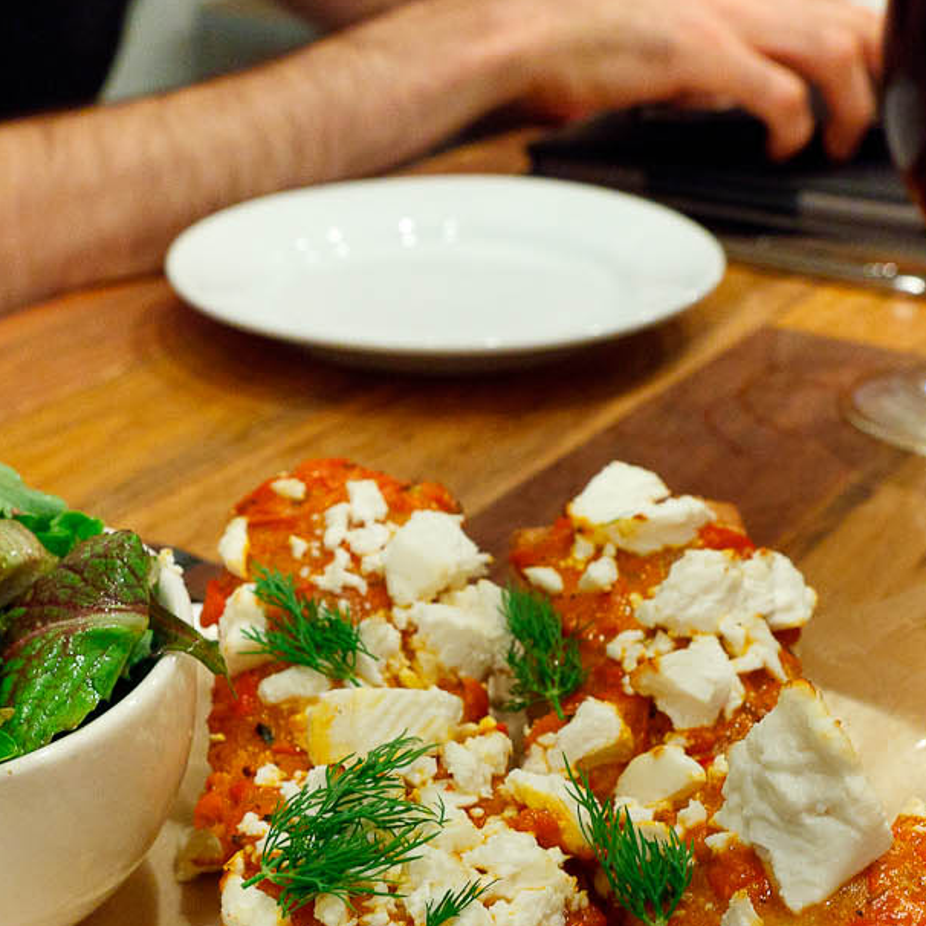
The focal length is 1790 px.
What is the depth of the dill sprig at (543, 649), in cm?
33.7
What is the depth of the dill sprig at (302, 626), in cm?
32.8
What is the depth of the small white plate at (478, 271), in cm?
57.8
